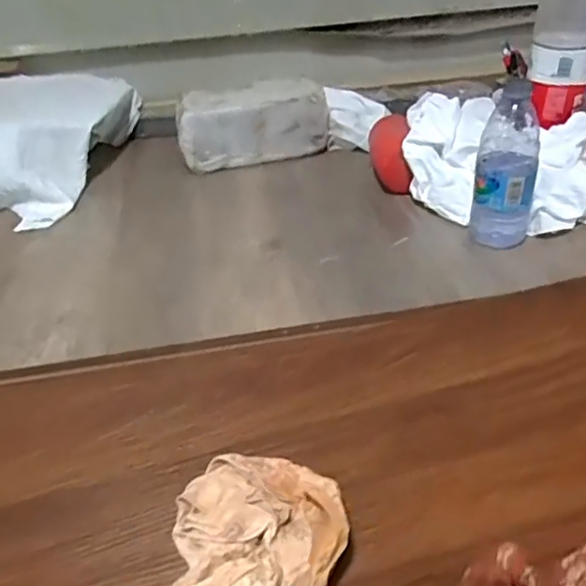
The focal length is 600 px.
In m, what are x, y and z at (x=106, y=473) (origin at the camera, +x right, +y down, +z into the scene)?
(-0.136, 0.131, 0.435)

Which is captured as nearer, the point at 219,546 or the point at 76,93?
the point at 219,546

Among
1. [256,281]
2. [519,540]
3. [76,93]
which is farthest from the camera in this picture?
[76,93]

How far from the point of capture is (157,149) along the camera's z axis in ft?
3.349

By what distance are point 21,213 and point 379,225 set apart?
20.34 inches

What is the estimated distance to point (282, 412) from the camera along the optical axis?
473 mm

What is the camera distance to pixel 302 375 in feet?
1.654

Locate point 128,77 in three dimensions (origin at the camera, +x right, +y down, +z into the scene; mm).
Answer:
(-322, -423, 1171)

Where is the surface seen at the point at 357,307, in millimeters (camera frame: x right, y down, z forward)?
(69, 16, 641)

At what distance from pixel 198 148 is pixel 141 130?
0.201m

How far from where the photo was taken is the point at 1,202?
0.871 m

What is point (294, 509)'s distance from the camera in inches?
15.60

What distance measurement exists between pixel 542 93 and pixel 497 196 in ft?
0.835

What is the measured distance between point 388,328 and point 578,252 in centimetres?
31.5

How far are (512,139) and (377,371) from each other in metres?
0.360

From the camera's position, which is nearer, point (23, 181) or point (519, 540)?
point (519, 540)

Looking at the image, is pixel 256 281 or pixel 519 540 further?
pixel 256 281

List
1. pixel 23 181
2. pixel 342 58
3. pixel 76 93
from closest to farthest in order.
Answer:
pixel 23 181
pixel 76 93
pixel 342 58

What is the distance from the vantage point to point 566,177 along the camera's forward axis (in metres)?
0.753

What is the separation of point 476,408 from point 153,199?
1.932ft

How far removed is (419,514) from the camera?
40.5cm

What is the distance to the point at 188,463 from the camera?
43.8 centimetres

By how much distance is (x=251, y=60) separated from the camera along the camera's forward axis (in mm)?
1157
